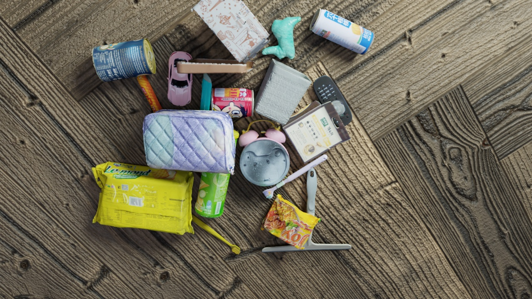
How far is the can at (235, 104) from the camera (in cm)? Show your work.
Edges: (211, 103), (253, 103)
Real span ~ 9.6 cm
Apparent span = 253 - 211 = 42 px
Focal length ~ 380 px
Distance from the camera = focal length * real span / apparent span = 380 * 9.6 / 42 = 86.9 cm
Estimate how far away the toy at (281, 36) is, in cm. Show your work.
Edges: (287, 16), (280, 59)
Real span ~ 9.5 cm
Apparent span = sqrt((287 - 280)**2 + (59 - 16)**2) = 44 px
Distance from the camera = focal length * real span / apparent span = 380 * 9.5 / 44 = 82.0 cm
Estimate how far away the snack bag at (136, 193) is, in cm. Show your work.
Edges: (91, 169), (193, 181)
Real span ~ 24.4 cm
Apparent span = sqrt((193 - 91)**2 + (181 - 169)**2) = 103 px
Distance from the camera = focal length * real span / apparent span = 380 * 24.4 / 103 = 90.0 cm
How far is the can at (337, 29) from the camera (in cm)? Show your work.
Edges: (312, 18), (371, 45)
Real span ~ 14.1 cm
Apparent span = sqrt((371 - 312)**2 + (45 - 18)**2) = 65 px
Distance from the camera = focal length * real span / apparent span = 380 * 14.1 / 65 = 82.4 cm
